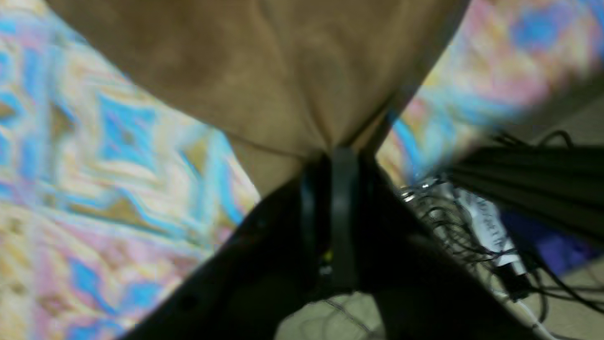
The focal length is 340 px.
depth diff the point at (139, 250) - the point at (294, 13) (meters) ... 0.03
depth diff the point at (51, 219) - the point at (109, 25) (meters) ... 0.03
nearer the camera, the point at (30, 76) or the point at (269, 130) ... point at (269, 130)
3D dist the point at (294, 13) to the point at (139, 250) (meters) ... 0.13
the point at (234, 138) z distance from camera (meters) ... 0.14
